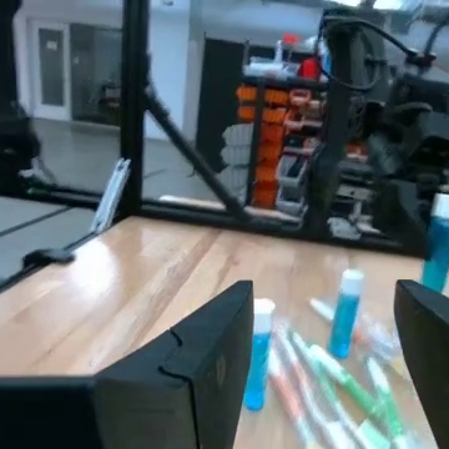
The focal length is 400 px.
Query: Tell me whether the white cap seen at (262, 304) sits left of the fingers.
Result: Yep
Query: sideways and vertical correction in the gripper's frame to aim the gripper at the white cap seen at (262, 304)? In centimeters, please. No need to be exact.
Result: 3 centimeters to the left / 12 centimeters down
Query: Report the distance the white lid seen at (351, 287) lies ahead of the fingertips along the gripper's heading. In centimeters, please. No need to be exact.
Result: 25 centimeters
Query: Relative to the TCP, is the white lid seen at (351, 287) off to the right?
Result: Yep
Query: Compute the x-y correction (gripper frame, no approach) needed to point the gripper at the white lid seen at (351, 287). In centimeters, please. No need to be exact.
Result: 5 centimeters to the right / 14 centimeters down
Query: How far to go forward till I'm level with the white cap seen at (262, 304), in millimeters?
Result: 189 millimeters
